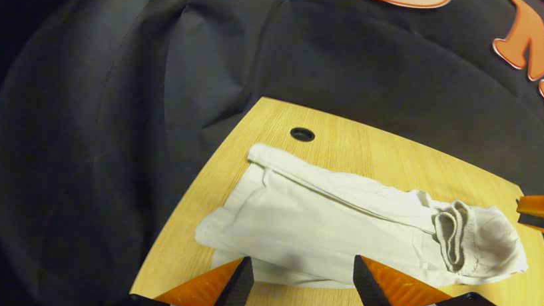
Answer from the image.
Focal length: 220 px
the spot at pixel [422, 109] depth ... 0.46 meters
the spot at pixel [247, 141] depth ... 0.46 meters
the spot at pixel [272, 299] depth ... 0.20 meters
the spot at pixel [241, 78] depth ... 0.51 meters
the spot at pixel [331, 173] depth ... 0.39 meters
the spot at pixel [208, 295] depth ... 0.09 meters
